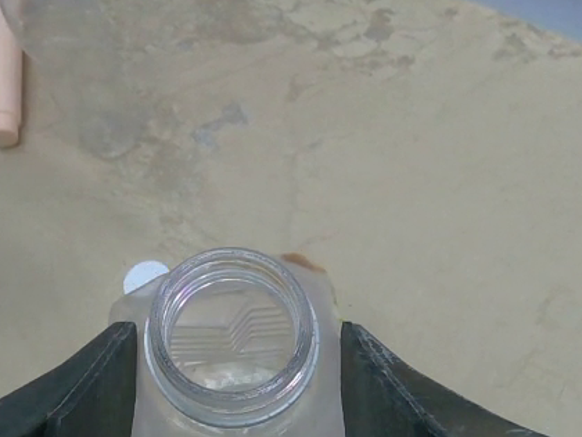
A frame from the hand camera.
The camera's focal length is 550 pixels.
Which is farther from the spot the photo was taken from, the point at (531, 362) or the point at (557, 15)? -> point at (557, 15)
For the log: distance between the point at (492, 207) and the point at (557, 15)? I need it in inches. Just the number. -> 9.2
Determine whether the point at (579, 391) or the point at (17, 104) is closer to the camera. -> point at (579, 391)
